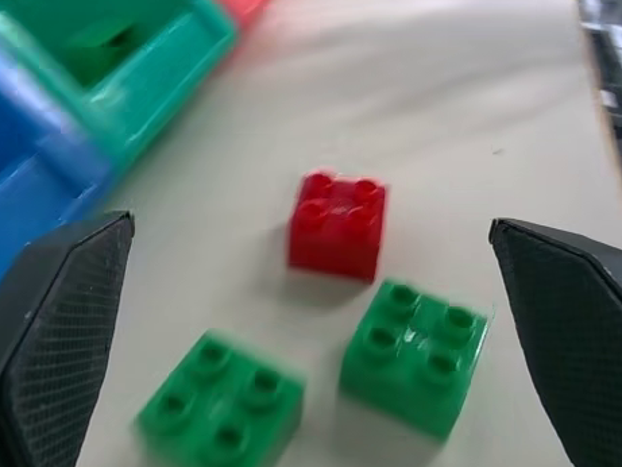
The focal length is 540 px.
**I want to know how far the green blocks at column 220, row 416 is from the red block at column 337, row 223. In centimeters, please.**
8.0 cm.

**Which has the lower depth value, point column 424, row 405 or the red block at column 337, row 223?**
Point column 424, row 405.

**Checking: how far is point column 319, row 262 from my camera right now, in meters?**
0.191 m.

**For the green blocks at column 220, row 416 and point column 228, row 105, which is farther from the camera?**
Point column 228, row 105.

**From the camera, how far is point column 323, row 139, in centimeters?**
25.1 cm.

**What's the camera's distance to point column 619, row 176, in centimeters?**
23.6 cm.

